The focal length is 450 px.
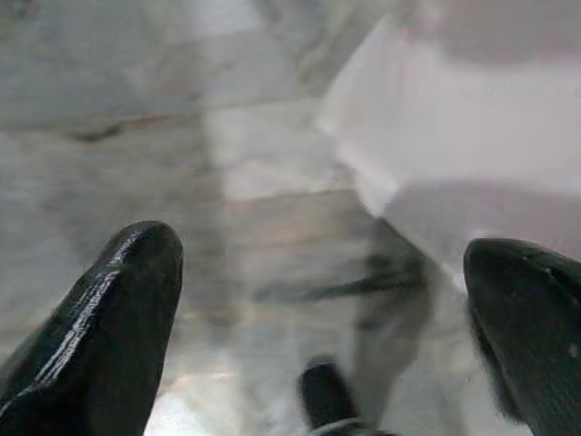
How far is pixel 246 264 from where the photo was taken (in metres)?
0.656

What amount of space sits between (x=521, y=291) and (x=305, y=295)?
57.4 centimetres

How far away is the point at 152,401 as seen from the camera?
8.2 centimetres

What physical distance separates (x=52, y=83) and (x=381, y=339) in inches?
29.05

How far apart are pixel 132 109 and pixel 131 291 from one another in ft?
2.630

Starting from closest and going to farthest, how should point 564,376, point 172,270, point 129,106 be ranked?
point 564,376
point 172,270
point 129,106

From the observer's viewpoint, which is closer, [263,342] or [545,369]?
[545,369]

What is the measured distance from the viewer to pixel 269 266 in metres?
0.653

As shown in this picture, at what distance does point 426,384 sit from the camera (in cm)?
61.8

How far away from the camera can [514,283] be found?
0.268ft

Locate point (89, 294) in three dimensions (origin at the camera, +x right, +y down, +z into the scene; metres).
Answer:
(-0.031, 0.012, 0.068)

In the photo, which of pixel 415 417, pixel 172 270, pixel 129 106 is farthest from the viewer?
pixel 129 106

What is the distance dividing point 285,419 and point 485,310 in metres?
0.592

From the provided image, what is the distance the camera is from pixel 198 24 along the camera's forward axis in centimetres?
80.1

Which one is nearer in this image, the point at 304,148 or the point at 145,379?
the point at 145,379

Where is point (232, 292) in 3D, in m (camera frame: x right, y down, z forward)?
(-0.086, 0.109, 0.651)

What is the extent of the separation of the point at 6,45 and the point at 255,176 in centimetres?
56.1

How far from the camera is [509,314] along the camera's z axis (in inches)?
3.28

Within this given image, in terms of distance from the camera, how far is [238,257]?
659 millimetres

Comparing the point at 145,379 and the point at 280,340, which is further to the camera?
the point at 280,340

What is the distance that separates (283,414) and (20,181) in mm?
621

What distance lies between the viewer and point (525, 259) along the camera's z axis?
0.259ft

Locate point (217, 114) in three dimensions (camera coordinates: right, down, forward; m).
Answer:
(-0.124, -0.177, 0.755)
